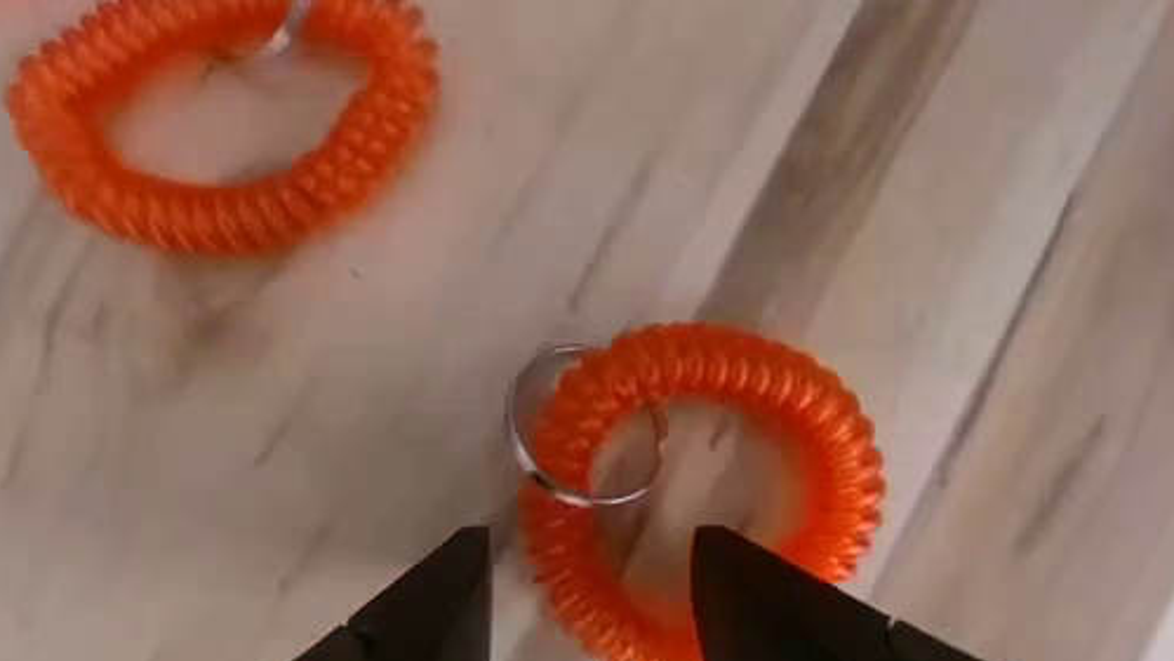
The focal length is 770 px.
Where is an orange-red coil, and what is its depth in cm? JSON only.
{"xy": [709, 363], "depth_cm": 11.1}
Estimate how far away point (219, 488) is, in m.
0.114
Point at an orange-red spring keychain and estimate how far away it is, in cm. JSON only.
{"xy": [81, 74], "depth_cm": 10.7}
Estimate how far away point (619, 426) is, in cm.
11.7
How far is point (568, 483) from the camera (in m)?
0.111
